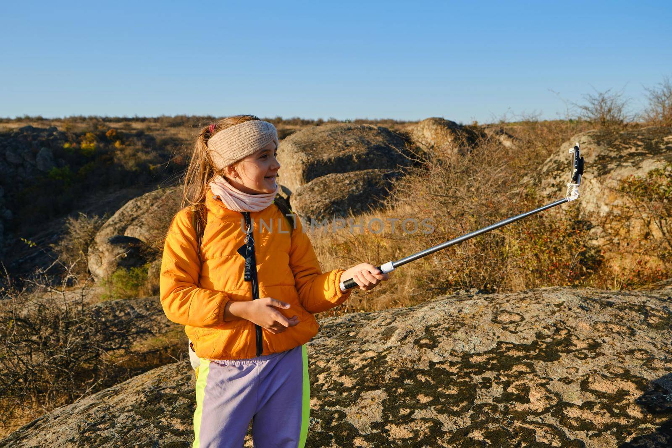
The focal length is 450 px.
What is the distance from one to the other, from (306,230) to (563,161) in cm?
514

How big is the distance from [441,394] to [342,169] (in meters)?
10.1

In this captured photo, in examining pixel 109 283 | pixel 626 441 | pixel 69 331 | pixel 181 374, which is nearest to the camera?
pixel 626 441

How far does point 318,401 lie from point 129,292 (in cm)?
888

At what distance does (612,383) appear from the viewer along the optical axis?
2045 mm

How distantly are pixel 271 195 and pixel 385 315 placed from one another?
5.37 feet

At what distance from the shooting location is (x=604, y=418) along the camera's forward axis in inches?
73.0

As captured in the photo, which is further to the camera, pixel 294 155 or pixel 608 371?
pixel 294 155

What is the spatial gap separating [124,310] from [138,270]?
17.6ft

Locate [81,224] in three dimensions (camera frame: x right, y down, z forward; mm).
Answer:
(-8188, 0, 14359)

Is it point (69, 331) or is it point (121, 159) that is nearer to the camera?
point (69, 331)

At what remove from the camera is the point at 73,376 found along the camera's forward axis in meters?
4.43

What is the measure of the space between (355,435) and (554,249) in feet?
14.7

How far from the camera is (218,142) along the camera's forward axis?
76.4 inches

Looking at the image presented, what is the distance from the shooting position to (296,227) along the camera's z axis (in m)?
2.05

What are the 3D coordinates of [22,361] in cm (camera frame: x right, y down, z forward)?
(-297, 130, 424)

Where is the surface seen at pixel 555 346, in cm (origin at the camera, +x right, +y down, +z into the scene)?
(115, 65, 235)

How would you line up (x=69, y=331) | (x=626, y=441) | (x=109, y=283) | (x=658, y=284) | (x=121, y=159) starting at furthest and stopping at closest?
1. (x=121, y=159)
2. (x=109, y=283)
3. (x=69, y=331)
4. (x=658, y=284)
5. (x=626, y=441)

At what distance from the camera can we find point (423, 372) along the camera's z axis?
7.67ft

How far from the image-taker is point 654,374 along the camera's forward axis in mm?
2068

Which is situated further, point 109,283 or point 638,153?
point 109,283

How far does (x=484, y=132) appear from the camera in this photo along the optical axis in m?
12.9

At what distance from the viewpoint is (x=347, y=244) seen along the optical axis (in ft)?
24.6
